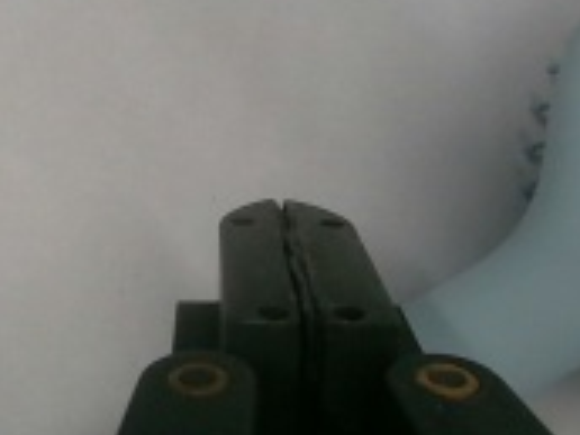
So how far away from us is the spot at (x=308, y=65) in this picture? 0.143 metres.
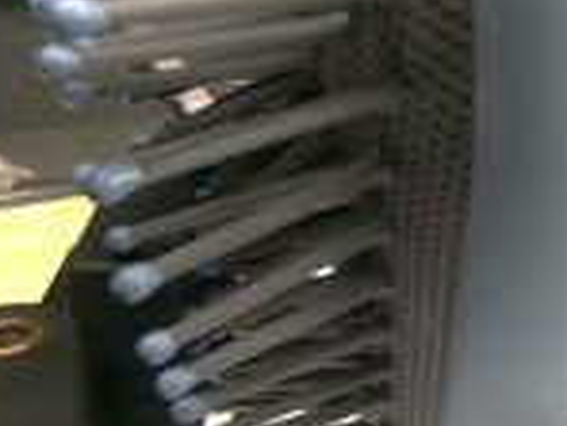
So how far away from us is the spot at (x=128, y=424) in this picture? 0.088 metres.
